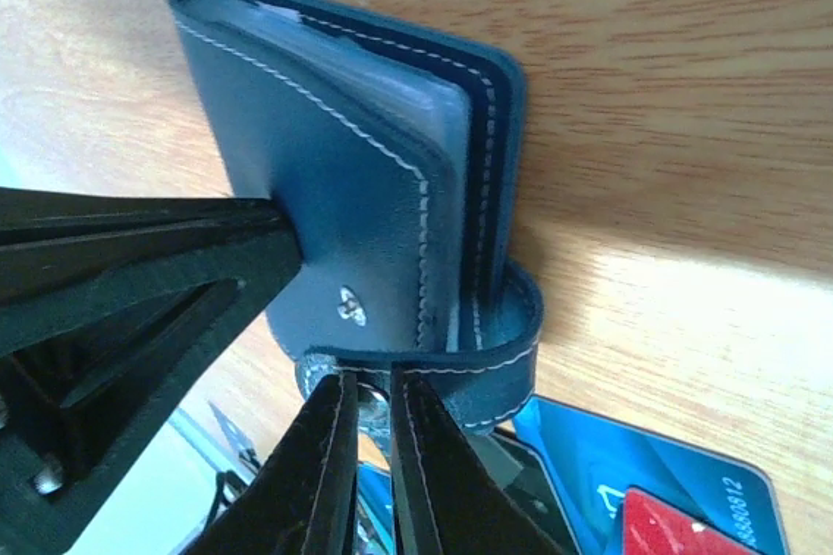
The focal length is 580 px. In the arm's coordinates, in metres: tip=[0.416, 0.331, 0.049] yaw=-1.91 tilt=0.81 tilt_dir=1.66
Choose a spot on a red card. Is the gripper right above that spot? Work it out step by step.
Red card: at (659, 529)
Spot straight below the gripper: (380, 396)
Error right in the picture ≈ 0.046 m
Error up in the picture ≈ -0.036 m
Picture right, in the arm's axes = (cos(yaw), sin(yaw)) = (cos(-1.91), sin(-1.91)) = (-0.333, -0.943)
Picture up, in the arm's axes = (-sin(yaw), cos(yaw)) = (0.943, -0.333)
Move = error right × picture right + error up × picture up = 0.046 × (-0.333, -0.943) + (-0.036) × (0.943, -0.333) = (-0.049, -0.031) m
Goal = tip + move = (0.416, 0.331) + (-0.049, -0.031) = (0.367, 0.300) m
Length of the move = √((-0.049)² + (-0.031)²) = 0.058 m
Lined up (within 0.02 m)? 0.058 ≥ 0.02, so no
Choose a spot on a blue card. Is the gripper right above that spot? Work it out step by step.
Blue card: at (594, 455)
Spot straight below the gripper: (380, 396)
Error right in the picture ≈ 0.030 m
Error up in the picture ≈ -0.030 m
Picture right, in the arm's axes = (cos(yaw), sin(yaw)) = (cos(-1.91), sin(-1.91)) = (-0.333, -0.943)
Picture up, in the arm's axes = (-sin(yaw), cos(yaw)) = (0.943, -0.333)
Move = error right × picture right + error up × picture up = 0.030 × (-0.333, -0.943) + (-0.030) × (0.943, -0.333) = (-0.038, -0.018) m
Goal = tip + move = (0.416, 0.331) + (-0.038, -0.018) = (0.378, 0.313) m
Length of the move = √((-0.038)² + (-0.018)²) = 0.042 m
Lined up (within 0.02 m)? 0.042 ≥ 0.02, so no
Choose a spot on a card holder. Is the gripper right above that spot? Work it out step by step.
Card holder: at (376, 122)
Spot straight below the gripper: (380, 396)
Error right in the picture ≈ -0.016 m
Error up in the picture ≈ 0.040 m
Picture right, in the arm's axes = (cos(yaw), sin(yaw)) = (cos(-1.91), sin(-1.91)) = (-0.333, -0.943)
Picture up, in the arm's axes = (-sin(yaw), cos(yaw)) = (0.943, -0.333)
Move = error right × picture right + error up × picture up = -0.016 × (-0.333, -0.943) + 0.040 × (0.943, -0.333) = (0.043, 0.002) m
Goal = tip + move = (0.416, 0.331) + (0.043, 0.002) = (0.459, 0.333) m
Length of the move = √(0.043² + 0.002²) = 0.043 m
Lined up (within 0.02 m)? 0.043 ≥ 0.02, so no
